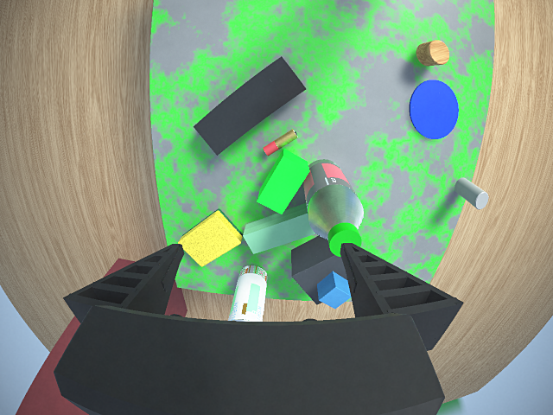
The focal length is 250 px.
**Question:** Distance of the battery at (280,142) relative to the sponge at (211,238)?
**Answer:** approximately 18.9 cm

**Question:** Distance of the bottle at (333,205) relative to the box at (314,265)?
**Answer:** approximately 14.5 cm

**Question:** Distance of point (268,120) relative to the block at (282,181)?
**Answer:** approximately 9.0 cm

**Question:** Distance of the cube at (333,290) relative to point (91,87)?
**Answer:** approximately 147.0 cm

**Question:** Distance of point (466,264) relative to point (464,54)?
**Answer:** approximately 167.7 cm

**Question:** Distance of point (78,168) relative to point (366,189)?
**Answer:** approximately 160.5 cm

